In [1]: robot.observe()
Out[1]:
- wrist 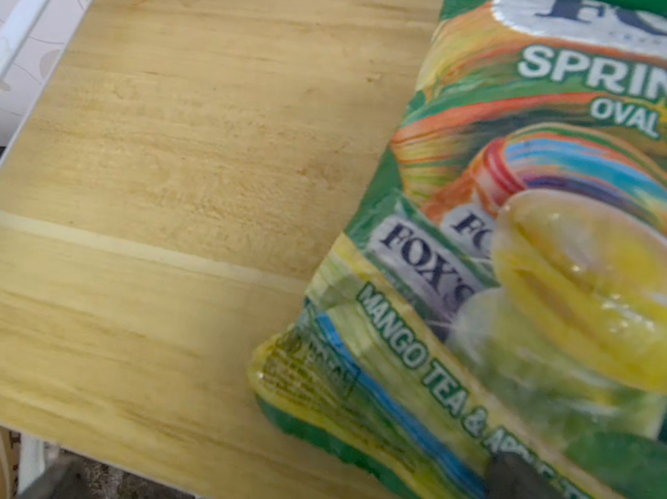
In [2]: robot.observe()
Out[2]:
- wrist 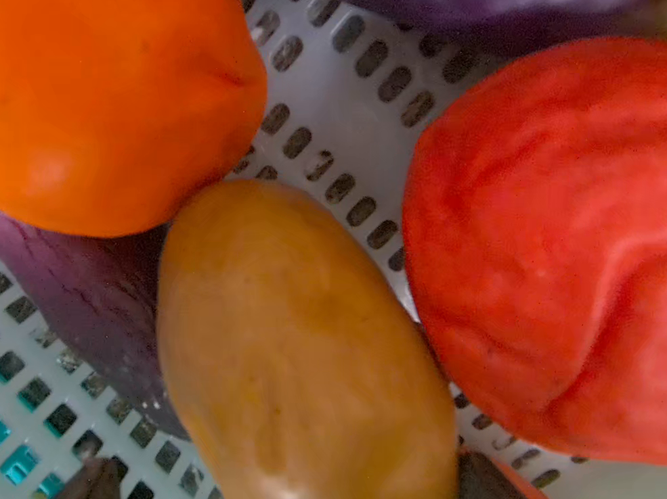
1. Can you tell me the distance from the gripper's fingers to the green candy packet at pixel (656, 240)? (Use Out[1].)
about 0.090 metres
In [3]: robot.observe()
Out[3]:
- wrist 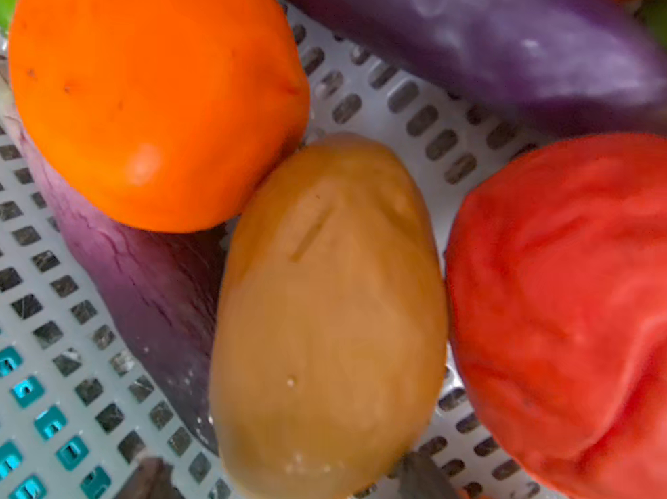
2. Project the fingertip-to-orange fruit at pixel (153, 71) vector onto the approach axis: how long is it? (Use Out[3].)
about 0.036 metres
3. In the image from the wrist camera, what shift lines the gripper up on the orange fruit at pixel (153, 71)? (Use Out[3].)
0.026 metres left, 0.071 metres up
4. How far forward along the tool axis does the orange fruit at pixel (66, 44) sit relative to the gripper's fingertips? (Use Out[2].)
about 0.025 metres
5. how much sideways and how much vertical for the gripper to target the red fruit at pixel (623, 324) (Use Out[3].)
0.055 metres right, 0.040 metres up
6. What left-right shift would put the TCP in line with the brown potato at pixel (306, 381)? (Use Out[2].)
0.004 metres right
